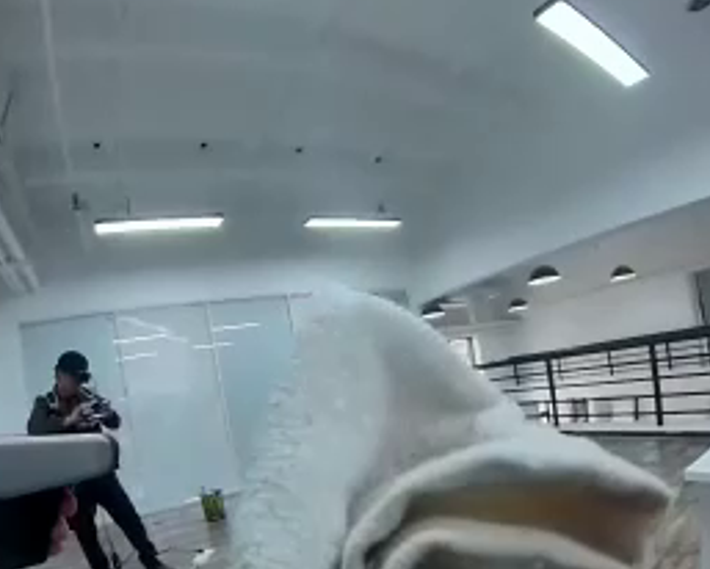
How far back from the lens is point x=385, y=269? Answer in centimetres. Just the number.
649

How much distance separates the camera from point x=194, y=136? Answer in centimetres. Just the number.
404

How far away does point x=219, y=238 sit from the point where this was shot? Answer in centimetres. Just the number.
522

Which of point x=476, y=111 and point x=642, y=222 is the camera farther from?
point x=476, y=111

